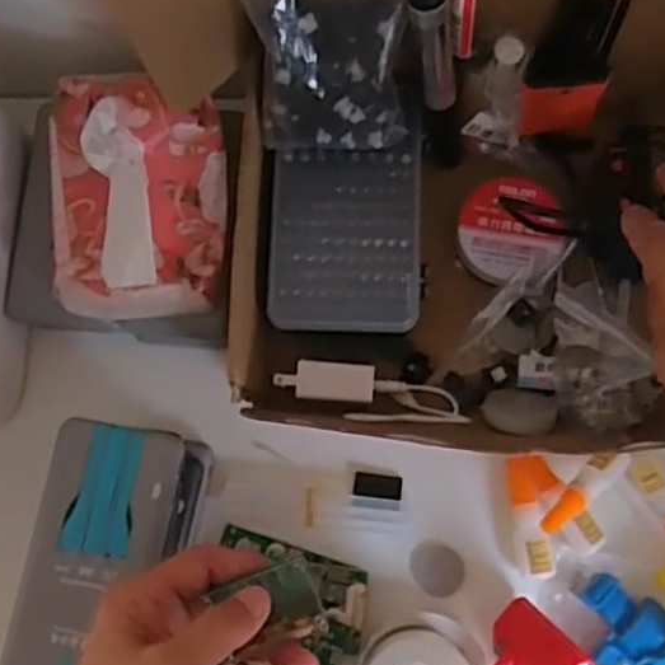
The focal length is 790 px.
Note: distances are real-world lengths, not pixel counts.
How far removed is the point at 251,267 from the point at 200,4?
14.5cm

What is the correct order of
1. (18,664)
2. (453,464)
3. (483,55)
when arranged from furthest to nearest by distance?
(453,464) → (483,55) → (18,664)

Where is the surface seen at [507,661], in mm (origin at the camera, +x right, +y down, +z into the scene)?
(99, 186, 445)

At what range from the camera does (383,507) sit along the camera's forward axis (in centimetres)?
48.8

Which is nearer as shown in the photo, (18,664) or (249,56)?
(18,664)

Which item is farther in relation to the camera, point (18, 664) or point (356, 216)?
point (356, 216)

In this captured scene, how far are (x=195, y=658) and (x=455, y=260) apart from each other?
30.3 cm

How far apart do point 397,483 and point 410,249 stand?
146mm

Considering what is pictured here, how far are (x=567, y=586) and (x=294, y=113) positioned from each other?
32.5 centimetres

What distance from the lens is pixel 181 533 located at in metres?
0.471

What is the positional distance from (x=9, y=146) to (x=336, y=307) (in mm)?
227

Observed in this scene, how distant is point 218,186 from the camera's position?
1.530 feet

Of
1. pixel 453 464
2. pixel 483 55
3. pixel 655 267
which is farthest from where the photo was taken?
pixel 453 464

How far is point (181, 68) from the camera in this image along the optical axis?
41.5 cm

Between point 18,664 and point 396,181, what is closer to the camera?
point 18,664

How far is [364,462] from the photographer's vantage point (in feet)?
1.633

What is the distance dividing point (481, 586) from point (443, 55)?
1.020 ft

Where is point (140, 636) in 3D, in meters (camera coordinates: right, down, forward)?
(-0.079, 0.125, 0.328)

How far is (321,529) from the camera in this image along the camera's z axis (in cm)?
48.2

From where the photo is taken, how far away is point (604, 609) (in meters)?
0.464

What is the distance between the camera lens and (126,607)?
33.4 centimetres

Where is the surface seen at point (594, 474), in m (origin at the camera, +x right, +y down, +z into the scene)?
(0.156, 0.085, 0.465)

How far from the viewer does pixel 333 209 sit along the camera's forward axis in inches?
18.92
